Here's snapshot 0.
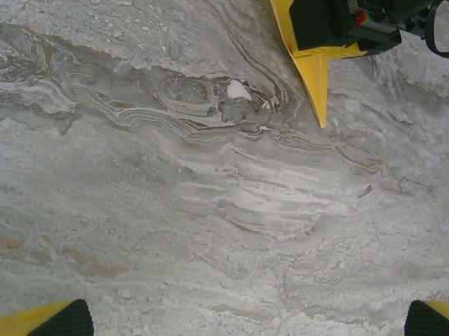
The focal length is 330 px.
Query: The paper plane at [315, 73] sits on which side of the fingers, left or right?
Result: right
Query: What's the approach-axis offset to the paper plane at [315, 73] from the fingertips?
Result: 9.7 inches
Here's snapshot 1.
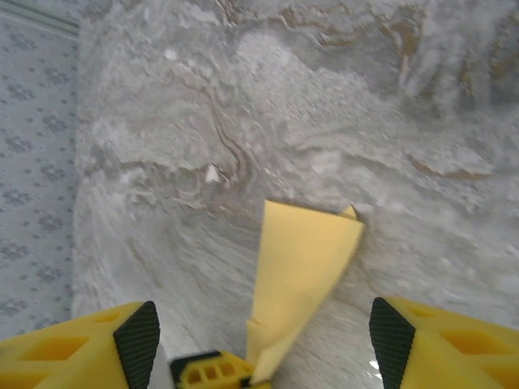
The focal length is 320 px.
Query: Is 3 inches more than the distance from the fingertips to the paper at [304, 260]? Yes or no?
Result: no
